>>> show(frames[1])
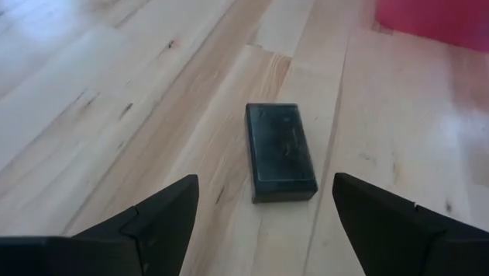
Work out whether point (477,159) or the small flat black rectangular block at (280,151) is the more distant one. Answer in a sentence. Comparing point (477,159) with the small flat black rectangular block at (280,151), the object at greater depth is point (477,159).
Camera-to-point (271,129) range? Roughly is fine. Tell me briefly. The depth at point (271,129) is 16 centimetres.
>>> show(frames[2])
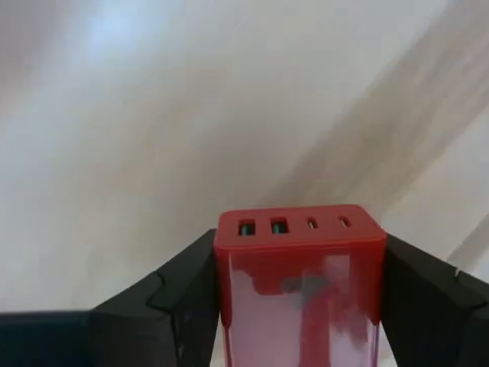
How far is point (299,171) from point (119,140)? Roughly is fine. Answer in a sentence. The vector from point (299,171) to point (119,140) has a length of 7 centimetres.
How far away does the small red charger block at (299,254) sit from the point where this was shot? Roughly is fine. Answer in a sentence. The distance from the camera to the small red charger block at (299,254) is 8 centimetres.
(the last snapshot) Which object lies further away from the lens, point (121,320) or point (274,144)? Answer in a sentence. Of point (121,320) and point (274,144), the more distant from the viewpoint is point (274,144).
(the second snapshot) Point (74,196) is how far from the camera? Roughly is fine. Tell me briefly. Along the camera's viewing axis, point (74,196) is 13 centimetres out.
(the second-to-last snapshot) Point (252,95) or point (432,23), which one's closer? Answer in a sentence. Of point (432,23) and point (252,95), the one in front from the camera's view is point (252,95).
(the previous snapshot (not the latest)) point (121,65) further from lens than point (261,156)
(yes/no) yes
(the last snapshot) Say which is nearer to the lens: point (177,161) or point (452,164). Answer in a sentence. Looking at point (177,161) and point (452,164), what sits nearer the lens is point (177,161).
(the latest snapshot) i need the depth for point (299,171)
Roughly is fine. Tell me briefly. Along the camera's viewing axis, point (299,171) is 14 centimetres out.
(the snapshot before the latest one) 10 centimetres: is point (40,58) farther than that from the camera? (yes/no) yes
